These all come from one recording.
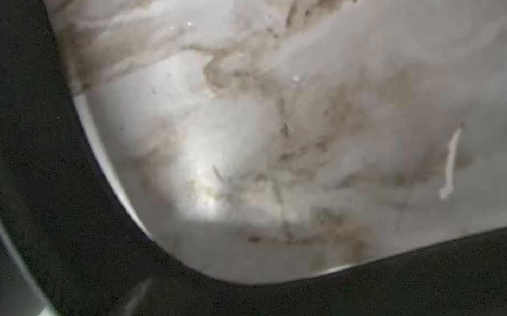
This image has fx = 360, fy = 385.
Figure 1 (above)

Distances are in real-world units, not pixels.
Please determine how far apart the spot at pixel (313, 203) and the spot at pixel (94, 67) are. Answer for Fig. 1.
It's about 7.7 centimetres.

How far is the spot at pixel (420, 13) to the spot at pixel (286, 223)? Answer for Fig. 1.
About 6.7 centimetres.

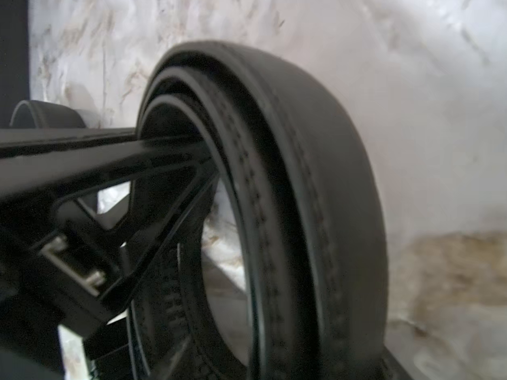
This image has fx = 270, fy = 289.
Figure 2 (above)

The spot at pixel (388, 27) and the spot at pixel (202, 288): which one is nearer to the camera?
It looks like the spot at pixel (388, 27) is nearer.

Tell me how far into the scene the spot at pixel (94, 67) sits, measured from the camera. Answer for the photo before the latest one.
About 11.5 centimetres.

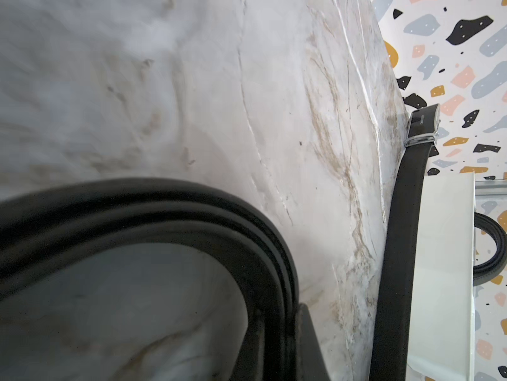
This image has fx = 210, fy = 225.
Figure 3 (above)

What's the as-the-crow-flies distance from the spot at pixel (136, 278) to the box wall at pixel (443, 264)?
I get 38.9 centimetres.

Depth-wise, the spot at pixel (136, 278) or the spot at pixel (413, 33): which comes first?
The spot at pixel (136, 278).

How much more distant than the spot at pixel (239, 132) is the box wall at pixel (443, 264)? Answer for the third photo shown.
Around 18.2 centimetres deeper.

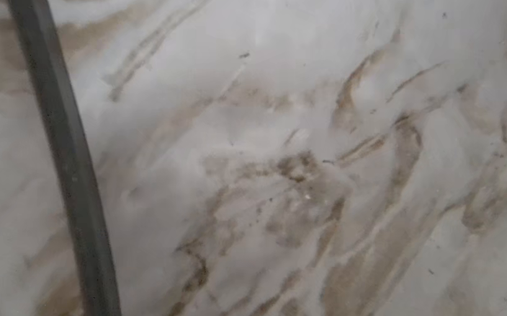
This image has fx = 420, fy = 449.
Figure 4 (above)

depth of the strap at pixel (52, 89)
Looks like 8.9 centimetres.

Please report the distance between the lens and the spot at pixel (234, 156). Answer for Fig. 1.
Looks like 11.1 centimetres.

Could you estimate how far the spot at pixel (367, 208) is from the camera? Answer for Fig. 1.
Depth: 10.3 centimetres.

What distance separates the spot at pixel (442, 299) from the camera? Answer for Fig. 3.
Close to 26.7 centimetres.

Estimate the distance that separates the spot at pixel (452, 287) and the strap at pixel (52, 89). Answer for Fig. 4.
12.0 centimetres

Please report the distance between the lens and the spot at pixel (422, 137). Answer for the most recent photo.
It's about 12.8 centimetres away.

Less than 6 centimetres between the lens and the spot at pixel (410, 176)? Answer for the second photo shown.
no

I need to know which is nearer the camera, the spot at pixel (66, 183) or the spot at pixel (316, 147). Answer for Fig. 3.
The spot at pixel (66, 183) sits closer.

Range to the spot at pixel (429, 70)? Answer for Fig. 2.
8.0 centimetres, roughly.

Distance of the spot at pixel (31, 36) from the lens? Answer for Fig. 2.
About 36.8 centimetres from the camera.

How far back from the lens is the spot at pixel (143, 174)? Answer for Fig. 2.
Its depth is about 9.7 centimetres.

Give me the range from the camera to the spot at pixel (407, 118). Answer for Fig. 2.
The depth is 8.5 centimetres.

